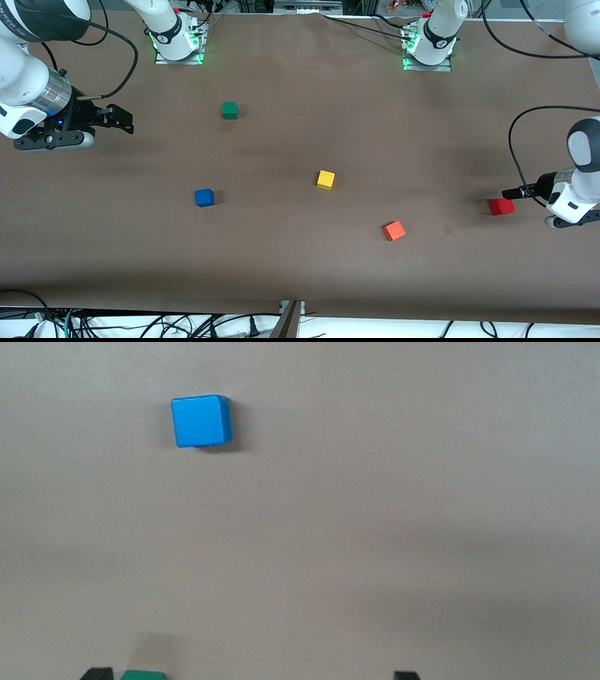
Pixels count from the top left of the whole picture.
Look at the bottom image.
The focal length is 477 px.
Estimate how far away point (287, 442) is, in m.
0.53
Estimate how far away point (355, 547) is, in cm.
54.6
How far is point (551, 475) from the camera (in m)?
0.52
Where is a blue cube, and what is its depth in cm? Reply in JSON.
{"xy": [201, 421], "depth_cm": 47.5}
